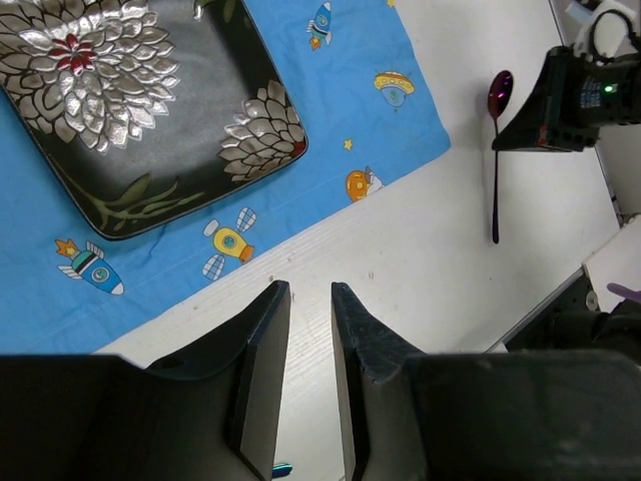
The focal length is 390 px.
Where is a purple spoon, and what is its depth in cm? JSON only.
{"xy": [502, 87], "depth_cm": 48.1}
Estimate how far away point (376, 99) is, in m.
0.419
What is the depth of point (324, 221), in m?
0.384
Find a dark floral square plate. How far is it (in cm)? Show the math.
Location: (152, 102)
Opposite edges: (33, 135), (255, 30)
Size in the image = √((255 − 33)² + (135 − 30)²) = 246 px
True size ≈ 19.4 cm
Distance from the camera = focal length × true size / size in the image = 390 × 19.4 / 246 = 30.8 cm
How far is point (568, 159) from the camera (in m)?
0.581
